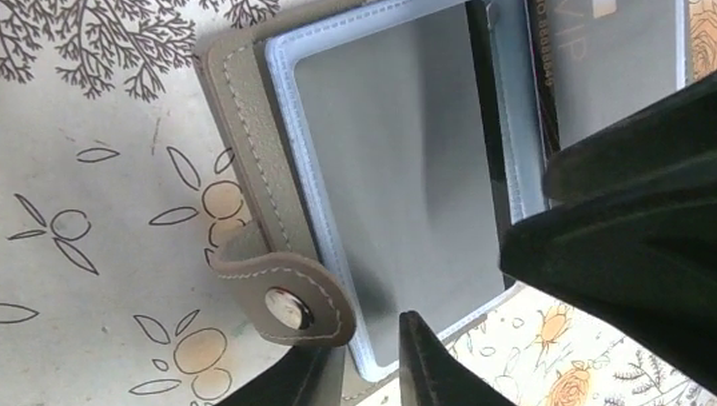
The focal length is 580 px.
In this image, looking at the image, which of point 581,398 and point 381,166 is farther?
point 581,398

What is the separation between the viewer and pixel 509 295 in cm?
18.7

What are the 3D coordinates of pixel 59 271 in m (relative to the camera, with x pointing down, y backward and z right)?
(0.014, -0.117, -0.060)

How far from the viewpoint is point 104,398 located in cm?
12.6

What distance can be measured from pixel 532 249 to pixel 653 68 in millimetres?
95

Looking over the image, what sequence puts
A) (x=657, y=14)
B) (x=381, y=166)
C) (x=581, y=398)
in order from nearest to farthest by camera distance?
(x=381, y=166) < (x=657, y=14) < (x=581, y=398)

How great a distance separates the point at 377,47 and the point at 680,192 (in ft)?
0.227

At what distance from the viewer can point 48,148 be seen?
11.2 centimetres

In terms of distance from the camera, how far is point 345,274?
139 millimetres

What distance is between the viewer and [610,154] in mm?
142

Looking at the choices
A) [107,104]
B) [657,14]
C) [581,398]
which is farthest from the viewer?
[581,398]

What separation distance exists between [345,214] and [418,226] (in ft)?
0.073

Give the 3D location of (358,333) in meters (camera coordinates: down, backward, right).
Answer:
(0.034, -0.149, 0.000)

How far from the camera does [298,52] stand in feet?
0.393

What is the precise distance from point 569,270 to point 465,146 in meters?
0.046

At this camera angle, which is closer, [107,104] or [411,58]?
[107,104]

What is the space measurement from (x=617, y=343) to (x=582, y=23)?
139mm

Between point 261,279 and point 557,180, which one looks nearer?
point 261,279

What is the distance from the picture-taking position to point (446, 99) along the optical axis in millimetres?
145

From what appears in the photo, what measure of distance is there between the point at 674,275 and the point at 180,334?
106mm

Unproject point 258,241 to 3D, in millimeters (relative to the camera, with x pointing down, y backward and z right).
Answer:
(9, -138, -24)

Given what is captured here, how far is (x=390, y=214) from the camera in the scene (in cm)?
13.9

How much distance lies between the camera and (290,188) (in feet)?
0.428
